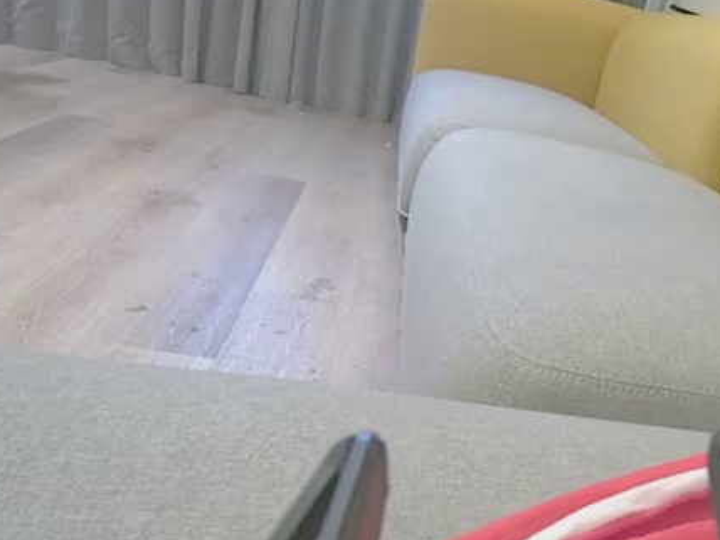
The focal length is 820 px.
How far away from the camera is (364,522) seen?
9.0 cm

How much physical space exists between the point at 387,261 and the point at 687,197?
2.546ft

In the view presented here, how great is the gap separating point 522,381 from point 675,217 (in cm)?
54.1

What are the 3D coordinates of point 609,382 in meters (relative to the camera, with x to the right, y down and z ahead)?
(0.186, 0.083, 0.597)

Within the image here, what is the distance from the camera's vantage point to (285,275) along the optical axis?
1.677m

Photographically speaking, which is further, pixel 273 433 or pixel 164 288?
pixel 164 288

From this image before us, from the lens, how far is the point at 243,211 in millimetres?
2038

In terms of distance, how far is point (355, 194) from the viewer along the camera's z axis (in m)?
2.383

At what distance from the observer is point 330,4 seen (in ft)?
11.814

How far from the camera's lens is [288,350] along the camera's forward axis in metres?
1.342

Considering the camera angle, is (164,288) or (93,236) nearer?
(164,288)

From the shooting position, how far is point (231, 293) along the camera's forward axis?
153.2 cm

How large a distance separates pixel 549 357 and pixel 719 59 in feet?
4.607

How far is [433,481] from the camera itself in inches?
13.24

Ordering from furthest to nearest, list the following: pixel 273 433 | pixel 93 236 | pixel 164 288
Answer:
pixel 93 236
pixel 164 288
pixel 273 433

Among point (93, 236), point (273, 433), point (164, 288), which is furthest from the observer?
point (93, 236)

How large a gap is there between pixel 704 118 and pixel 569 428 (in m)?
1.512

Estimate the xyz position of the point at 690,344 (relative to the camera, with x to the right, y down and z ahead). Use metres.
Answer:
(0.267, 0.057, 0.636)

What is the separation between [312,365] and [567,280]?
650 millimetres

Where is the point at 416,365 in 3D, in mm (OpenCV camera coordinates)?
(55, 95, 817)

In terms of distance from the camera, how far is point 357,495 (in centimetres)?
9.1

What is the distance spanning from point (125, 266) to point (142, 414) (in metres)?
1.249
